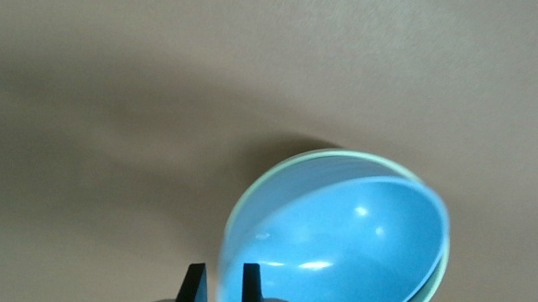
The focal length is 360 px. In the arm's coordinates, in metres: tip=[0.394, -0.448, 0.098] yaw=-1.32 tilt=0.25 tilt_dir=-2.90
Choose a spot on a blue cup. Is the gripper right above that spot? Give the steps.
Blue cup: pixel (345, 230)
Where the gripper would land: (227, 243)
Offset right in the picture ~ 0.079 m
Offset up in the picture ~ -0.024 m (measured in the arm's xy plane; from this camera angle, the point appears above the landing spot)
Picture right, in the arm's axes = (cos(yaw), sin(yaw)) = (cos(-1.32), sin(-1.32)) = (0.248, -0.969)
Picture up, in the arm's axes = (-sin(yaw), cos(yaw)) = (0.969, 0.248)
Move = offset right * picture right + offset up * picture up = 0.079 * (0.248, -0.969) + (-0.024) * (0.969, 0.248) = (-0.004, -0.083) m
Target = tip + move = (0.394, -0.448) + (-0.004, -0.083) = (0.390, -0.531) m
Distance to move = sqrt((-0.004)**2 + (-0.083)**2) = 0.083 m
Lined up (within 0.02 m)? 0.083 >= 0.02, so no
